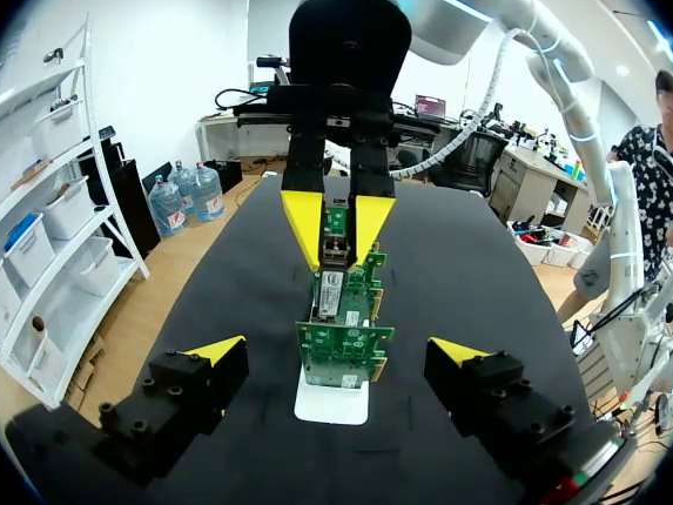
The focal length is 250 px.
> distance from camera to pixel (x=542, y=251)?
In camera coordinates, pixel (x=542, y=251) has a depth of 147.5 cm.
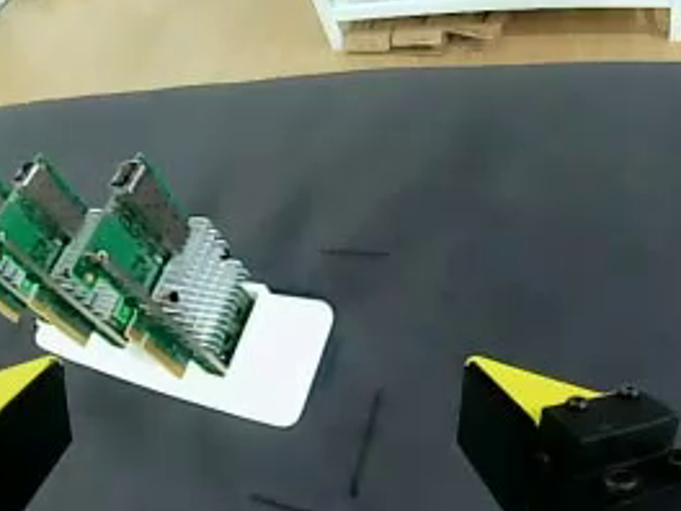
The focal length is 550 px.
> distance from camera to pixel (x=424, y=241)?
In camera coordinates, pixel (x=424, y=241) has a depth of 33.3 cm.
